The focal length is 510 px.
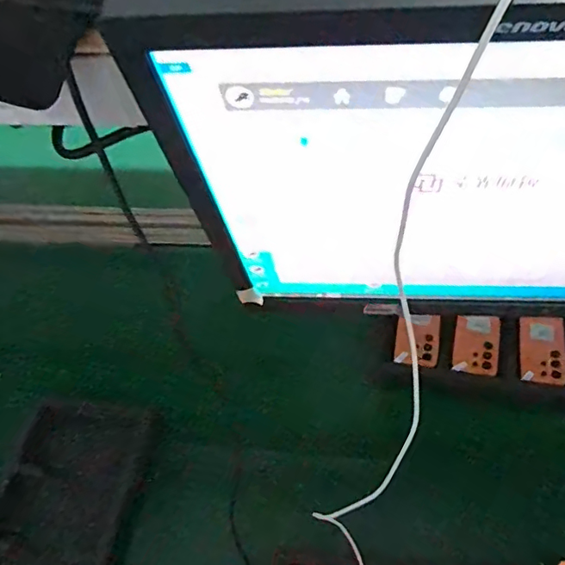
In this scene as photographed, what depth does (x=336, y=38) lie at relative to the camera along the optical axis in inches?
9.21

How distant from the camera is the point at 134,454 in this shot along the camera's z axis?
0.86 m

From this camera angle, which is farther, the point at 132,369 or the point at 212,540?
the point at 132,369

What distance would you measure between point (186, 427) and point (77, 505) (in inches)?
8.31

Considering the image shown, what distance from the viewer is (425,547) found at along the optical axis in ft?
2.29

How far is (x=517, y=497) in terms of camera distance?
716 millimetres

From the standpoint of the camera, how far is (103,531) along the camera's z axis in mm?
809

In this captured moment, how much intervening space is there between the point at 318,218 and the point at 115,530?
23.44 inches

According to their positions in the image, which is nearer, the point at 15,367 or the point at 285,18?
the point at 285,18

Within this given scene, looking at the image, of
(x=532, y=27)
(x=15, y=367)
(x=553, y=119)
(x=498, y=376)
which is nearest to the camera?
(x=532, y=27)

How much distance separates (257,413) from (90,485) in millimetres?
298

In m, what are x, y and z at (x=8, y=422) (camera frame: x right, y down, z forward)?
(-0.486, 0.253, 0.940)

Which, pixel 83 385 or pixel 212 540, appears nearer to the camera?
pixel 212 540

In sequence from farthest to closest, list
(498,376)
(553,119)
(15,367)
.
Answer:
(15,367) → (498,376) → (553,119)

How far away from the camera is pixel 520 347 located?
0.91 meters

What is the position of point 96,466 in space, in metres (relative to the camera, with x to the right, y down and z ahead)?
(-0.314, 0.315, 0.879)

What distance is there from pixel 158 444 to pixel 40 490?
0.694 feet

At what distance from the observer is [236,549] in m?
0.79

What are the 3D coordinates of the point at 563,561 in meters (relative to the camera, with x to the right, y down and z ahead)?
(0.382, 0.379, 0.641)

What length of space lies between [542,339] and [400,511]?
42.1 cm

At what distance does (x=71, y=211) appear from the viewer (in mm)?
1254

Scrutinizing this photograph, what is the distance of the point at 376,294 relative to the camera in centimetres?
46.7

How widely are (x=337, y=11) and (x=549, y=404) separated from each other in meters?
0.81
